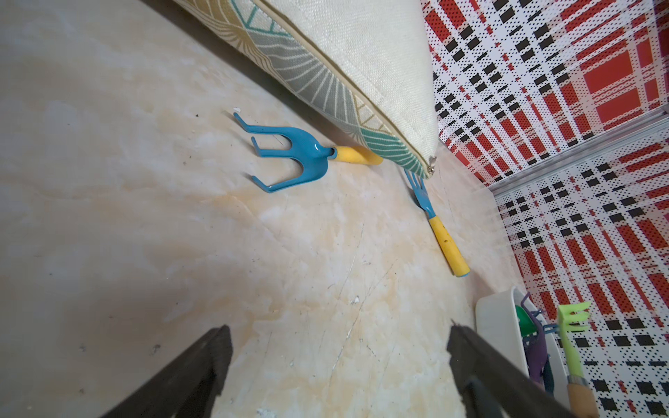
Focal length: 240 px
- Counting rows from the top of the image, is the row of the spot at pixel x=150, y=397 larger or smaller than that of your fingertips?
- Larger
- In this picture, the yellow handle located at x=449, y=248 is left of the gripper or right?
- Right
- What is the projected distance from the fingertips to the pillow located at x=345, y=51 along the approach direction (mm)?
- About 162mm
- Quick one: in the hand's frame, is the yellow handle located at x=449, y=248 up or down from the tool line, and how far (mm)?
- 150mm down
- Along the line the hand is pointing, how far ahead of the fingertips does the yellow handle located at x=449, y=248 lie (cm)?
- About 26cm
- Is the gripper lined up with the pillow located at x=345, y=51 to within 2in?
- No
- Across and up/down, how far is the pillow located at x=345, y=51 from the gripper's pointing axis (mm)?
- 6mm right, 107mm up
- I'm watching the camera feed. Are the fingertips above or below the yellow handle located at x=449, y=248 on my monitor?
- Below
